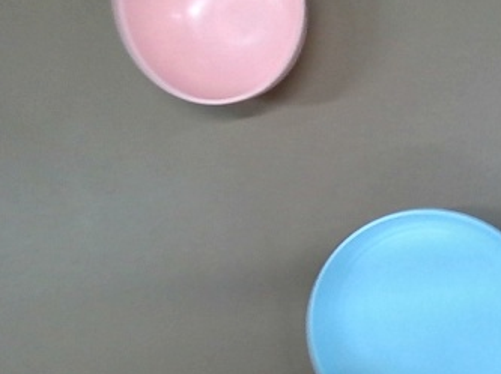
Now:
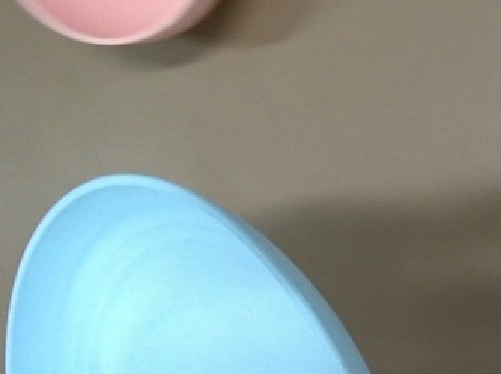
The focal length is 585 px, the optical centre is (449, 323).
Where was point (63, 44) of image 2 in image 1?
[152, 100]
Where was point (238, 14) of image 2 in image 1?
[297, 82]
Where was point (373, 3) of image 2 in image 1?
[402, 78]
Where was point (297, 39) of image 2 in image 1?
[343, 101]
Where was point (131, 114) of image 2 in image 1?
[205, 154]
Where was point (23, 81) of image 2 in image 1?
[115, 128]
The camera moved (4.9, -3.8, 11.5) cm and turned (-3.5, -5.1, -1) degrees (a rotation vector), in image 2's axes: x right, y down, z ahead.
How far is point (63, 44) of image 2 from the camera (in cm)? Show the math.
In image 1: (152, 100)
Lens distortion: small
With the camera's turn undone = (152, 100) rotated by (3.5, 5.1, 1) degrees = (212, 63)
Parallax in x = 212 - 63 = 149 px
Pixels from centre = 212 - 449 = -237 px
Depth = (focal length × move right - pixels from centre × move ahead) / parallax = (585 × 4.9 - (-237) × 11.5) / 149 = (2866.5 - (-2725.5)) / 149 = 5592 / 149 = 37.5 cm
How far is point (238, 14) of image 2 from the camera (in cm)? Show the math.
In image 1: (297, 82)
Lens distortion: too large to triangulate
Depth ≈ 34.2 cm
